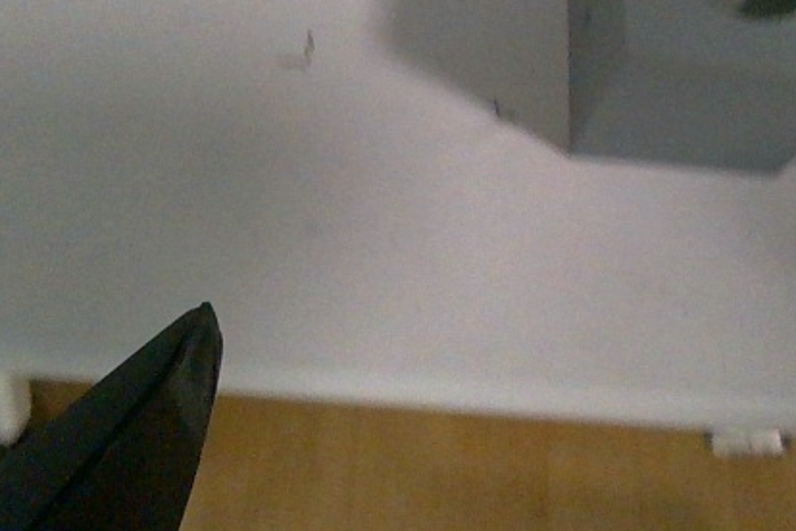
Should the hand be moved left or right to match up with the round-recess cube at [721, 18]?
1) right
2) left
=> 1
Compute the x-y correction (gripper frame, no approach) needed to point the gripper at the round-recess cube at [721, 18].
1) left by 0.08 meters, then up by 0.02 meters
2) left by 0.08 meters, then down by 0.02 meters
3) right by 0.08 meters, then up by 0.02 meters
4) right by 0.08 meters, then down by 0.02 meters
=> 4
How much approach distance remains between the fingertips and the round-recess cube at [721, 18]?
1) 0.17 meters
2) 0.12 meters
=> 1
